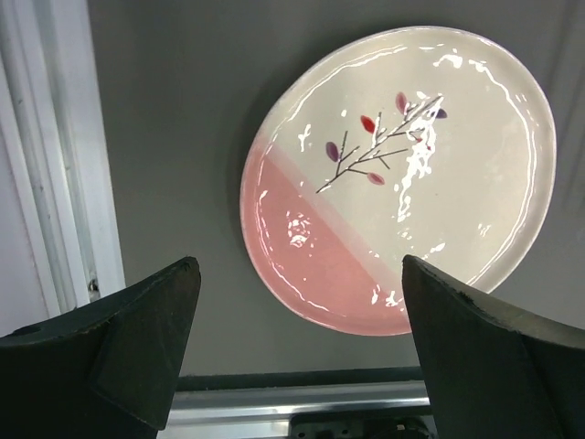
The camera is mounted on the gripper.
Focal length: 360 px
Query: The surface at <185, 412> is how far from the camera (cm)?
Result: Somewhere near 30.2 centimetres.
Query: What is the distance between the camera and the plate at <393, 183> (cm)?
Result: I'd estimate 23.1 centimetres.
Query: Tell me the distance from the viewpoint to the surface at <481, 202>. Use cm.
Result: About 24.6 centimetres.
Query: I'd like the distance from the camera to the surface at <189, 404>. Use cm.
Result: 30.2 centimetres.
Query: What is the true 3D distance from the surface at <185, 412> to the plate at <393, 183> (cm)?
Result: 25.6 centimetres
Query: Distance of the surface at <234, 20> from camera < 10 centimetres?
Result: No
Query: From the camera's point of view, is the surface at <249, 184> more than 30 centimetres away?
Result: No
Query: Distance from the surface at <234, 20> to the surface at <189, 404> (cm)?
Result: roughly 29.3 centimetres
